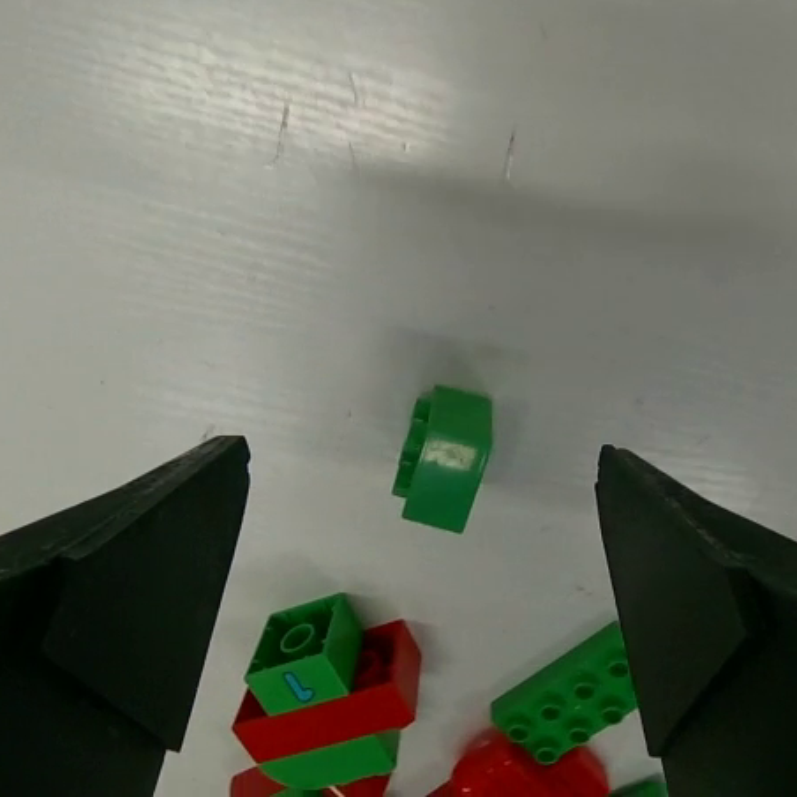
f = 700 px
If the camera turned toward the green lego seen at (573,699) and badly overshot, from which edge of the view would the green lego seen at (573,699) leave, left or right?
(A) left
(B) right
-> A
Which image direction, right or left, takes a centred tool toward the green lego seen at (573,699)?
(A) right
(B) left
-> A
